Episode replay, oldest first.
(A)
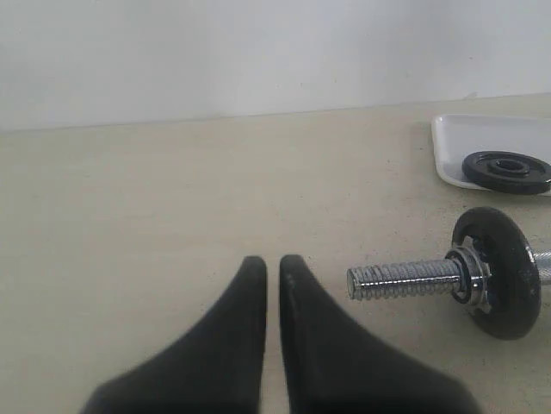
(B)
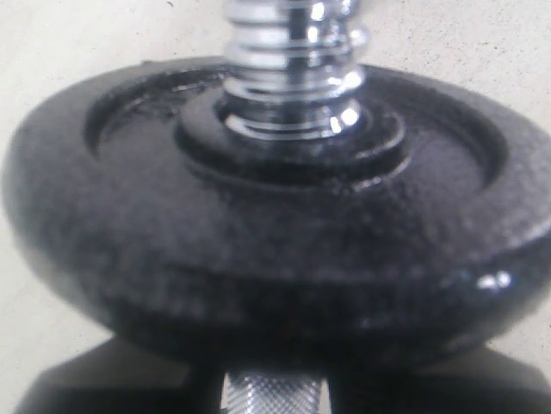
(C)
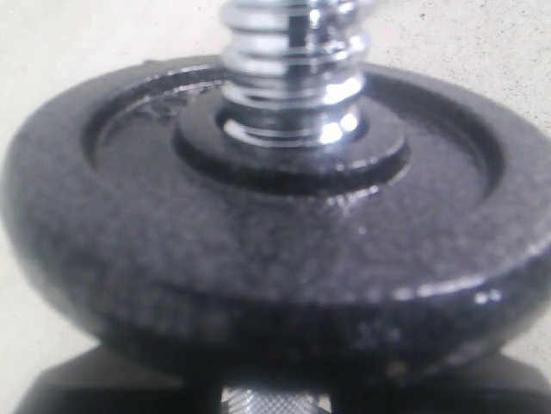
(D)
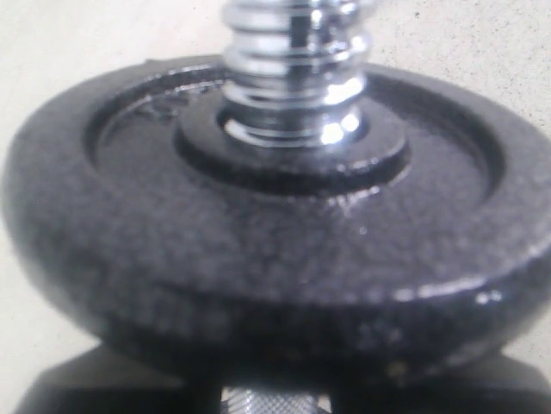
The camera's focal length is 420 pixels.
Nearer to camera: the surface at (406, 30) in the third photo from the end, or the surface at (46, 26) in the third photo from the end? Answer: the surface at (406, 30) in the third photo from the end
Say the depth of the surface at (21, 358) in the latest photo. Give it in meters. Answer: 0.283 m
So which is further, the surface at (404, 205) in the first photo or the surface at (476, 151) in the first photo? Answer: the surface at (476, 151) in the first photo
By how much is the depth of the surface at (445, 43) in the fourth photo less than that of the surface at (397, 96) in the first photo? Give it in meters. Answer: 0.459 m
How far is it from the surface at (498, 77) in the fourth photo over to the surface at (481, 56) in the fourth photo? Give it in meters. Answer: 0.014 m
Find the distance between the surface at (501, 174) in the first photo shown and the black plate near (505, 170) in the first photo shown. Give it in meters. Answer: 0.005 m
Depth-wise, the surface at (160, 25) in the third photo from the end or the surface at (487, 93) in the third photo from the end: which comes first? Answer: the surface at (487, 93) in the third photo from the end
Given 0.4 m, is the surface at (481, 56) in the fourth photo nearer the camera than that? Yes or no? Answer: yes
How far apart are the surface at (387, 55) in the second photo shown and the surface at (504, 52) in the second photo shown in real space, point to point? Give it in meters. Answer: 0.060 m
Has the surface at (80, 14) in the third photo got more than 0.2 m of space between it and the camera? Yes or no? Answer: yes
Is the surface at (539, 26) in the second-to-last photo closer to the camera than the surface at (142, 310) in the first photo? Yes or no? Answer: yes
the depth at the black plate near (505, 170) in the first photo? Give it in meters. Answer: 0.455 m
